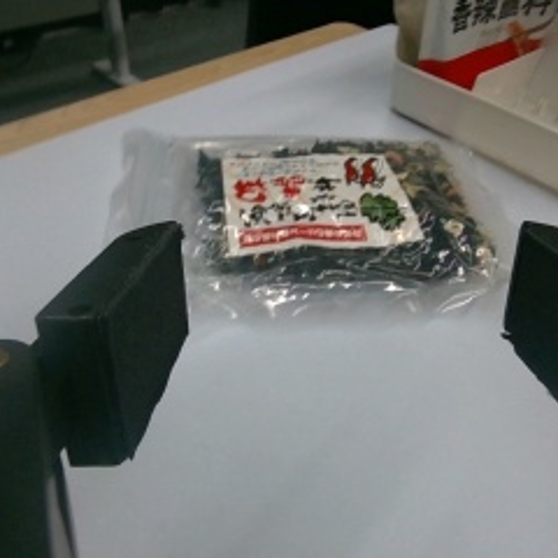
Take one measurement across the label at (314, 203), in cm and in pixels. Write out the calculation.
True size ≈ 11.9 cm
Endpoints: (226, 208), (407, 198)
Size in the image = √((407 - 226)² + (208 - 198)²) = 181 px
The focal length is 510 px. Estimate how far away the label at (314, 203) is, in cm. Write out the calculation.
Depth = focal length × true size / size in the image = 510 × 11.9 / 181 = 33.5 cm
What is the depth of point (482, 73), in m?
0.454
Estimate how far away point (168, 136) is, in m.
0.387
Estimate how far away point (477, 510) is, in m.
0.225
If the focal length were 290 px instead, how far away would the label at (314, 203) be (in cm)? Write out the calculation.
Depth = focal length × true size / size in the image = 290 × 11.9 / 181 = 19.1 cm
